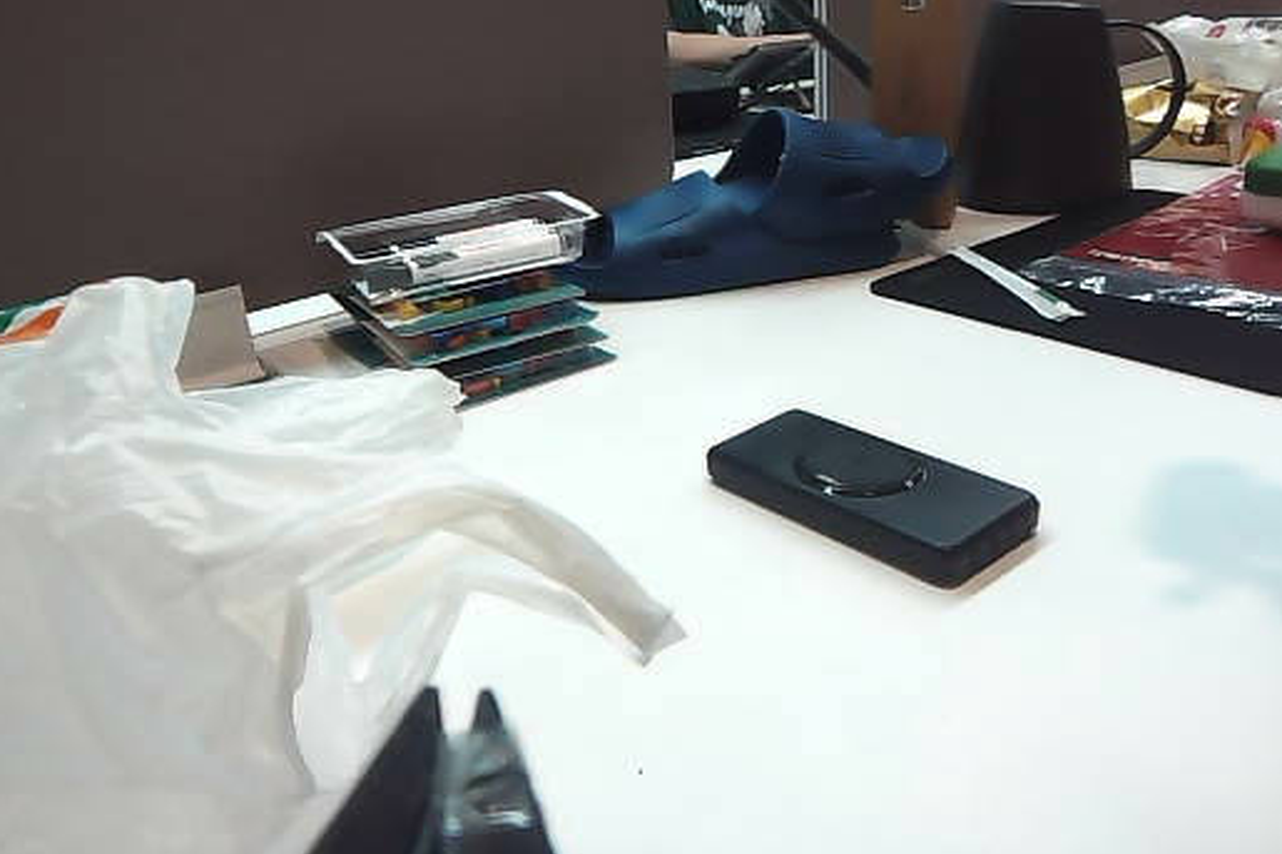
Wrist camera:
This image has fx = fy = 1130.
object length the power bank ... 14.0 centimeters
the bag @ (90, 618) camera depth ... 25.8 centimeters
